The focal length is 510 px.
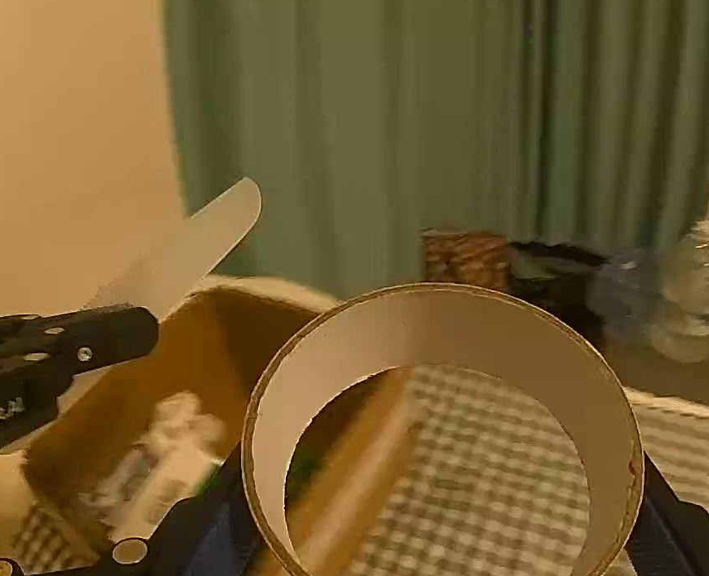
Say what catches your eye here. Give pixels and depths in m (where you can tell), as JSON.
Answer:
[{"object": "cardboard tape ring", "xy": [442, 337]}, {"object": "box", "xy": [227, 337], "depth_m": 0.509}, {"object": "water jug", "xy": [691, 304]}]

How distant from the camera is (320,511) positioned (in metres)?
0.288

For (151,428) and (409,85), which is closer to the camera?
(151,428)

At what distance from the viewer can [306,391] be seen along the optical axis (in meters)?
0.117

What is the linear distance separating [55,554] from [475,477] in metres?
0.411

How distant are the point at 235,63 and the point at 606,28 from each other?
147.7 centimetres

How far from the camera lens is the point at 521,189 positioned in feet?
6.477

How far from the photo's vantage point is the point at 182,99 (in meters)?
0.791

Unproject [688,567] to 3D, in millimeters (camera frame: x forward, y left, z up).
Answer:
(57, -50, -44)

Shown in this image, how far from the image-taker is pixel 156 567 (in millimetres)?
68

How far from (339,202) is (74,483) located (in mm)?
838

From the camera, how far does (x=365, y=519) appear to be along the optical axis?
0.364 meters

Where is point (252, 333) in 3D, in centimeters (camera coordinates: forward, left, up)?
(49.3, 10.1, -4.3)

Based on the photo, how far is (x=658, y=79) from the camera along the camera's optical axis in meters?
1.528

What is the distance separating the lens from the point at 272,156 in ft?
3.028

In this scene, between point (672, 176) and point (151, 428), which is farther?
point (672, 176)

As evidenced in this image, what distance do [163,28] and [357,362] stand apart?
2.205 feet

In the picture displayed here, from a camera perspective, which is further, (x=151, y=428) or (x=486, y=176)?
(x=486, y=176)
